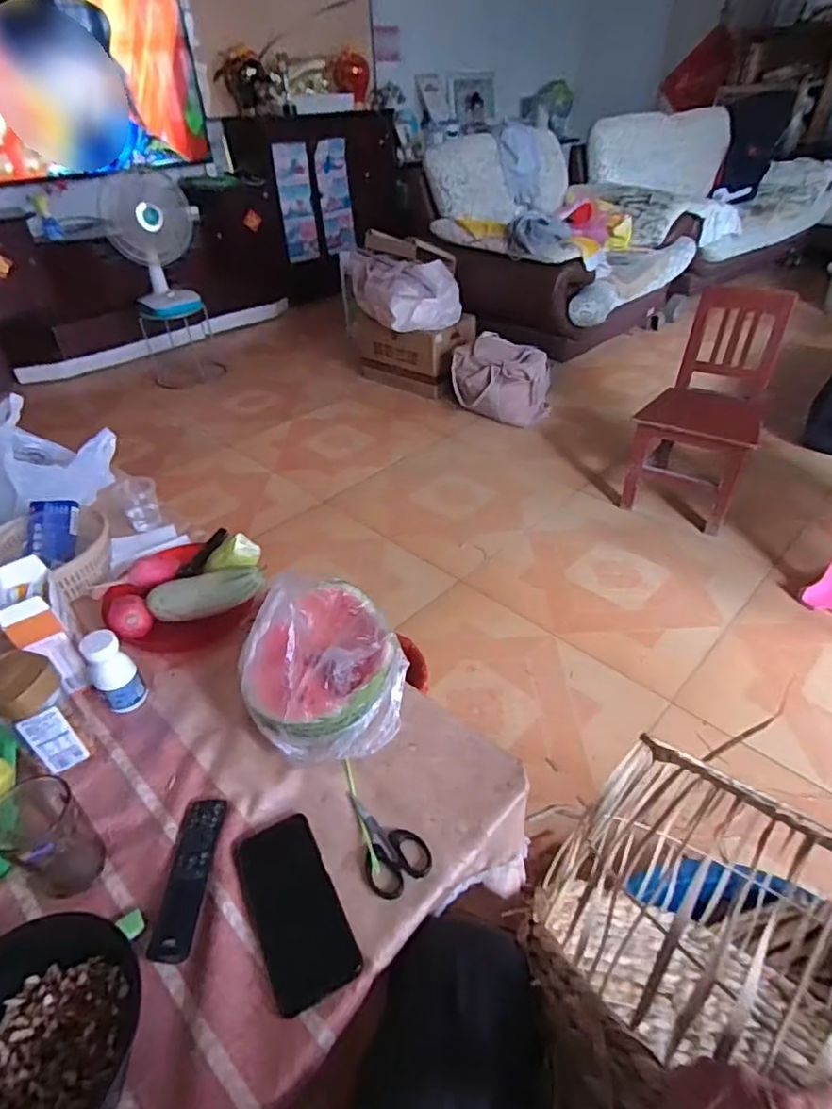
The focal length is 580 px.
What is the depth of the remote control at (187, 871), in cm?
57.1
